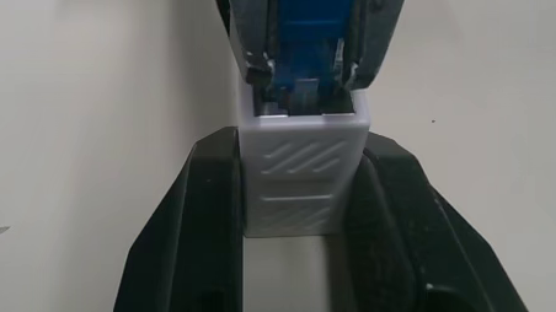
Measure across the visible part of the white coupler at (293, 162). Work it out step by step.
Physical span ≈ 1.9 cm
Edges: (241, 162), (358, 162)
Span in the image = 358 - 241 = 117 px
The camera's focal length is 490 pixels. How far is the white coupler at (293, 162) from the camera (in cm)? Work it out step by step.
Distance from the camera = focal length * physical span / span in the image = 490 * 1.9 / 117 = 8.0 cm
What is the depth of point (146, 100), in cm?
12.2
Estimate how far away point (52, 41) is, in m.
0.14
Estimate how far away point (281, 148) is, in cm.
7.7
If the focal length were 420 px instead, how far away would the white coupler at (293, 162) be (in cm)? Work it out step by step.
Distance from the camera = focal length * physical span / span in the image = 420 * 1.9 / 117 = 6.8 cm
